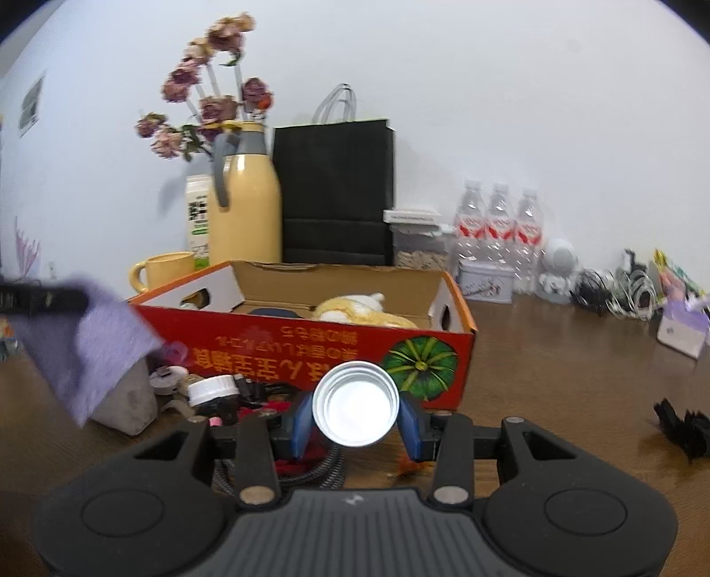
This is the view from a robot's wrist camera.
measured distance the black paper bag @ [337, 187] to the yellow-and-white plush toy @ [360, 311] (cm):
40.5
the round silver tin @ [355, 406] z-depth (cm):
14.1
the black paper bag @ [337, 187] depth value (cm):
59.7
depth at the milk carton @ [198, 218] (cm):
61.7
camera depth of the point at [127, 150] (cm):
79.6
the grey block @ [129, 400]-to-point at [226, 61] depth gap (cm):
44.5
